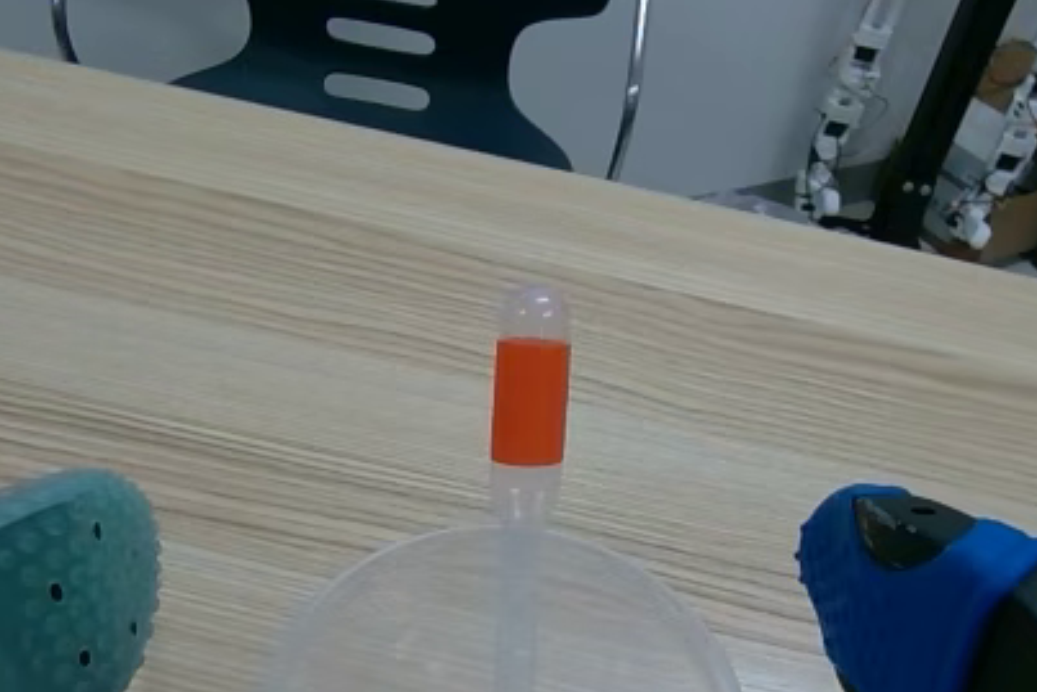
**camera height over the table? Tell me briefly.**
The lens's height over the table is 23.2 cm.

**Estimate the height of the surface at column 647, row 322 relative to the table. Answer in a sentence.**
Relative to the table, the height of the surface at column 647, row 322 is 0.0 cm.

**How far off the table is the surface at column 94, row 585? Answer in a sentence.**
The surface at column 94, row 585 is 13.8 cm above the table.

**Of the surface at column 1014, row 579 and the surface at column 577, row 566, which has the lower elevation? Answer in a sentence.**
The one that's lower is the surface at column 577, row 566.

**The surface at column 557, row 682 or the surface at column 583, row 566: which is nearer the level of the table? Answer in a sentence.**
Of the surface at column 557, row 682 and the surface at column 583, row 566, the surface at column 557, row 682 is lower.

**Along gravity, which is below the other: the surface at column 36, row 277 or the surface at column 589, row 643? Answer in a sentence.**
Of the surface at column 36, row 277 and the surface at column 589, row 643, the surface at column 36, row 277 is lower.

